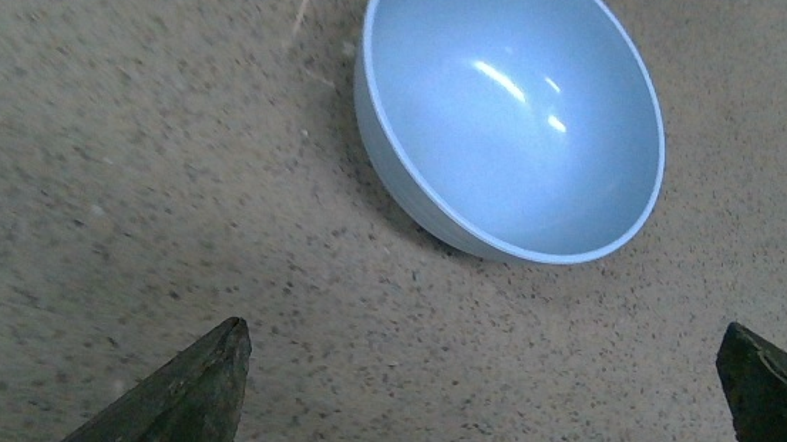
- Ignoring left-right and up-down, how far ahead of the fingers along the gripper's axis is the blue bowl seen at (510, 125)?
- Approximately 18.7 cm
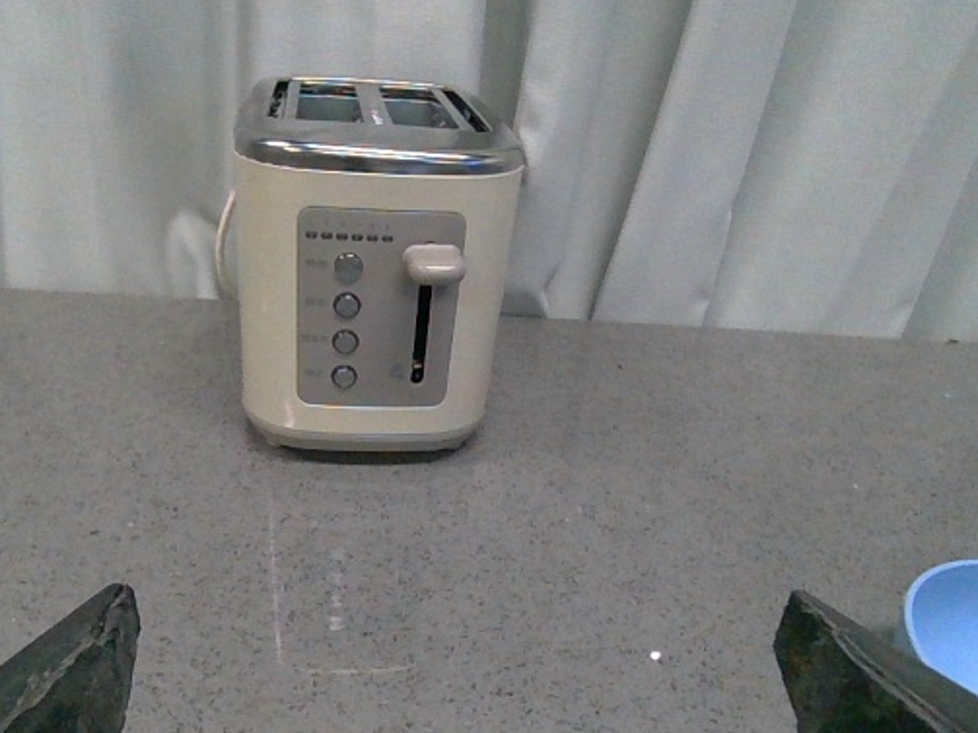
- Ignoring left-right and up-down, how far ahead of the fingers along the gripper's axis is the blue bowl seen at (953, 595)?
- Approximately 19.0 cm
